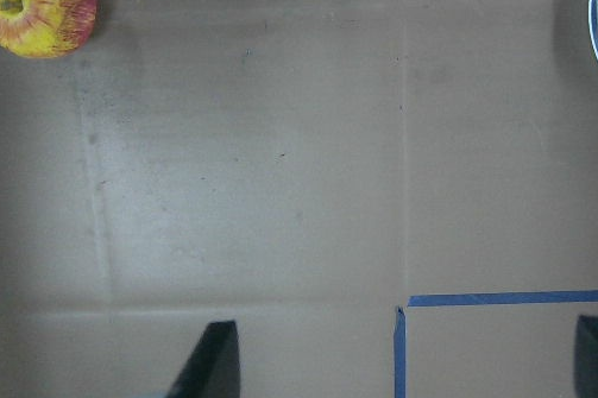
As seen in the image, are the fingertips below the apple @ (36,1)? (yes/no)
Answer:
yes
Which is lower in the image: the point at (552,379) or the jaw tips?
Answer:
the point at (552,379)
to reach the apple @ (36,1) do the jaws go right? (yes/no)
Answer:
no
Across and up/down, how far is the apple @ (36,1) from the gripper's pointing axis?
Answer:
22.2 centimetres to the left and 12.5 centimetres up
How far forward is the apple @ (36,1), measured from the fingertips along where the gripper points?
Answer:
20.4 centimetres
